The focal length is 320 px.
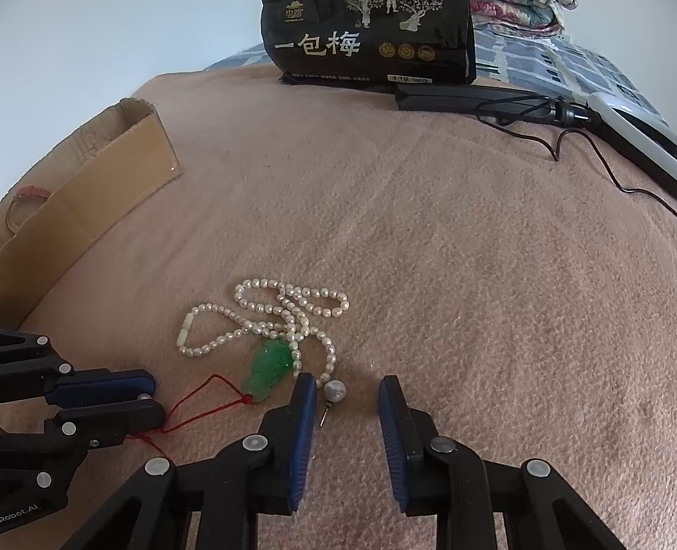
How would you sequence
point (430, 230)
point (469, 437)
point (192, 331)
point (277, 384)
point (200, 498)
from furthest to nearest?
point (430, 230) → point (192, 331) → point (277, 384) → point (469, 437) → point (200, 498)

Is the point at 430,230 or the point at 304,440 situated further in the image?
the point at 430,230

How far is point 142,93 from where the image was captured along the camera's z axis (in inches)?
17.57

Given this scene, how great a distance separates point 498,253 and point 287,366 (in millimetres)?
122

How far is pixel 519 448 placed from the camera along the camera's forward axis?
0.098m

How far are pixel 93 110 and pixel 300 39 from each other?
0.418 metres

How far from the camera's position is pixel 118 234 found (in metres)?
0.211

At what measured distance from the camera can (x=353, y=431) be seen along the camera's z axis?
4.47 inches

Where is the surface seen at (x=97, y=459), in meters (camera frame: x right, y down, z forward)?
(-0.124, 0.090, 0.109)

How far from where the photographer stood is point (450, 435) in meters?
0.107

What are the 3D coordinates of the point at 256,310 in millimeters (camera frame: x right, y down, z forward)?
(-40, 17, 152)

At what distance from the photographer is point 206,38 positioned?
546 mm

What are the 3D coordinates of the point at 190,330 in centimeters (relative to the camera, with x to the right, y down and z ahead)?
(-7.5, 2.7, 15.0)

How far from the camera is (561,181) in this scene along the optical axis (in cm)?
19.5

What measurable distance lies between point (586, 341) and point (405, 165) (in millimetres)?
160

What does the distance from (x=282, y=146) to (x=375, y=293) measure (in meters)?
0.162

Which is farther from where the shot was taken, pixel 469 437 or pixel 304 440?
pixel 469 437

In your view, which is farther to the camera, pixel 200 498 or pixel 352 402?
pixel 352 402

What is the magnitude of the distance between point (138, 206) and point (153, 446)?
7.73 inches

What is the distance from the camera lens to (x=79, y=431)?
0.291 ft

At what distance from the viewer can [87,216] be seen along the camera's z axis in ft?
0.632

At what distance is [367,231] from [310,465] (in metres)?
0.122

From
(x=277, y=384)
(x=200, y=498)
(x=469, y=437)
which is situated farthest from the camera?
(x=277, y=384)
